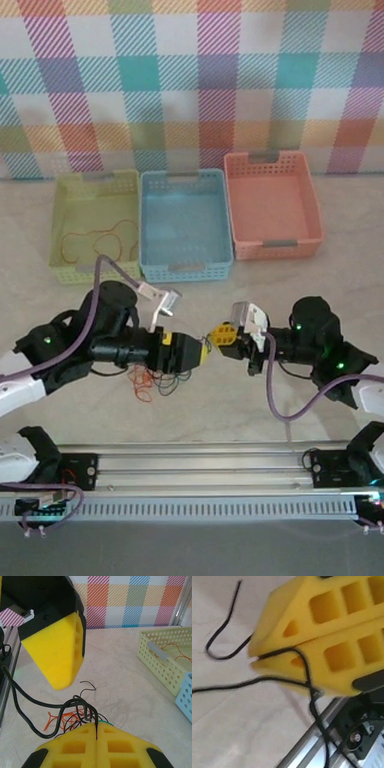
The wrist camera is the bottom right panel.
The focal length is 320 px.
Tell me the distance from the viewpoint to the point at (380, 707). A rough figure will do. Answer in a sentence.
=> The point at (380, 707) sits 0.45 m from the camera.
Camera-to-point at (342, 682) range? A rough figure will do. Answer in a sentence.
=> The z-distance from the camera to the point at (342, 682) is 0.12 m.
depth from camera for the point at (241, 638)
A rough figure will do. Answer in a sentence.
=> The estimated depth of the point at (241, 638) from the camera is 0.35 m.
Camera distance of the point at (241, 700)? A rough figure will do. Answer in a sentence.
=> The camera depth at the point at (241, 700) is 0.33 m.
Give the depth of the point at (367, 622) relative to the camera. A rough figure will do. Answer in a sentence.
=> The camera depth at the point at (367, 622) is 0.12 m.
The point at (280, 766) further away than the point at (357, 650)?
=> yes
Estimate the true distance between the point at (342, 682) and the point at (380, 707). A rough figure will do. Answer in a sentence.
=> From the point at (342, 682) to the point at (380, 707) it is 0.35 m.
